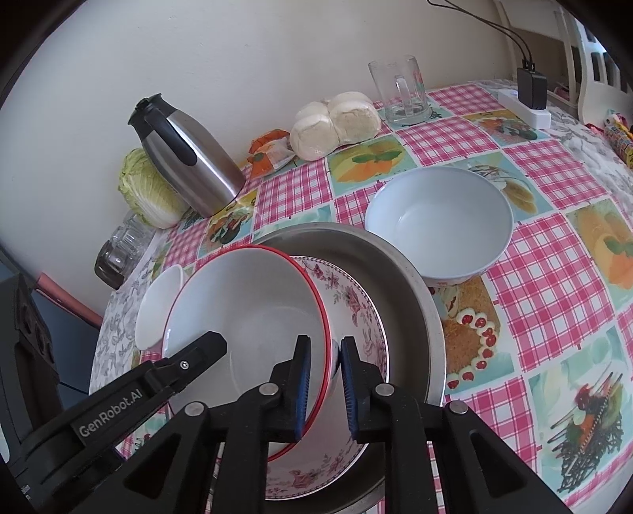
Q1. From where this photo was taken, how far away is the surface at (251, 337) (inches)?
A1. 6.1 in

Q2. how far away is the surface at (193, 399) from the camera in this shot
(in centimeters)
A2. 12.3 cm

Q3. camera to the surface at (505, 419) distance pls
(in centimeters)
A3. 11.0 cm

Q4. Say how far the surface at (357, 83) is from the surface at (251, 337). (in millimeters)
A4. 555 mm

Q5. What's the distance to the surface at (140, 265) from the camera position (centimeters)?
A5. 49.3 cm

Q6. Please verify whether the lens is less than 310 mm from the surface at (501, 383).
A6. Yes

